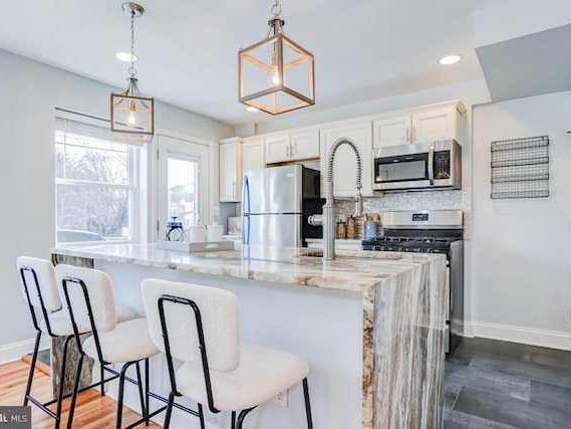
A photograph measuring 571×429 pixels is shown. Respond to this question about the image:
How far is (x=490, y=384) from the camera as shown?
96.1 inches

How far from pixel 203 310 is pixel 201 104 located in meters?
3.61

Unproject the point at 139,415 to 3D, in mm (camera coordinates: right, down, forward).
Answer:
(-829, 1143, 2043)

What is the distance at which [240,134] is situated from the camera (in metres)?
5.11

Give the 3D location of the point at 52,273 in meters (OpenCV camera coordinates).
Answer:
(-1.10, 0.28, 1.69)

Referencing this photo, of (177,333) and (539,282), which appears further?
(539,282)

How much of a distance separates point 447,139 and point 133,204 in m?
3.27

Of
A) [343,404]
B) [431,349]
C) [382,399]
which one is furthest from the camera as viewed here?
[431,349]

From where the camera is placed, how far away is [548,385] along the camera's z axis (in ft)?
7.91

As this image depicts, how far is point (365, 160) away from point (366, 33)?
1.39m

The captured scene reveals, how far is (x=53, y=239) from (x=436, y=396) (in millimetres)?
3185

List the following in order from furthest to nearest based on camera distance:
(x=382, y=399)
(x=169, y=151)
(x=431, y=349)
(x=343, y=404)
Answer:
1. (x=169, y=151)
2. (x=431, y=349)
3. (x=343, y=404)
4. (x=382, y=399)

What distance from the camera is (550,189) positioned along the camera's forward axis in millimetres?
3199

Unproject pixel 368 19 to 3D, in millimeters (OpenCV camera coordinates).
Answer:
(559, -1308, 2420)

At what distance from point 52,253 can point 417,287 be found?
6.96ft

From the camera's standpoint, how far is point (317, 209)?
4.28 meters

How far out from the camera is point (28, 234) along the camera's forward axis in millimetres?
2994

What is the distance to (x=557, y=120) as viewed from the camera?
318 centimetres

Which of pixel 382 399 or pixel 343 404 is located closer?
pixel 382 399

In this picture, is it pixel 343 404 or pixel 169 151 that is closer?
pixel 343 404

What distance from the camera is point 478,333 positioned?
348 centimetres

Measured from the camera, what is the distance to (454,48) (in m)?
2.82

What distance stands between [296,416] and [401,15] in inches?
95.3
